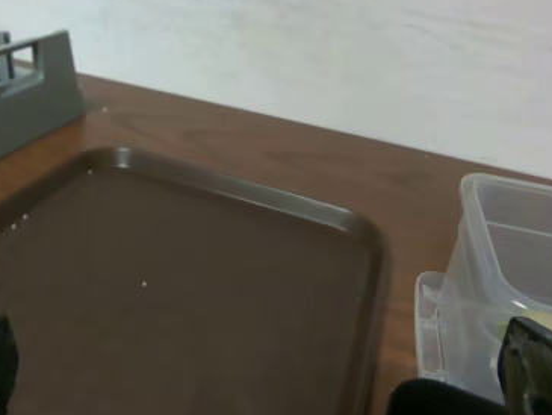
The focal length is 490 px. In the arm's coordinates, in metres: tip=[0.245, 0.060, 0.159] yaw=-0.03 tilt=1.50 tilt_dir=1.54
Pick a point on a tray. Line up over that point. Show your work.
Tray: at (183, 280)
Spot straight below the gripper: below the picture
Gap right in the picture ≈ -0.038 m
Gap up in the picture ≈ 0.207 m
Picture right, in the arm's axes = (cos(yaw), sin(yaw)) = (cos(-0.03), sin(-0.03)) = (1.000, -0.030)
Picture up, in the arm's axes = (-sin(yaw), cos(yaw)) = (0.030, 1.000)
Move = gap right * picture right + gap up * picture up = -0.038 * (1.000, -0.030) + 0.207 * (0.030, 1.000) = (-0.032, 0.208) m
New position = tip + move = (0.245, 0.060) + (-0.032, 0.208) = (0.213, 0.268) m
Distance to move = sqrt((-0.032)^2 + 0.208^2) = 0.210 m
Lined up to begin with (within 0.02 m)? 0.210 >= 0.02, so no
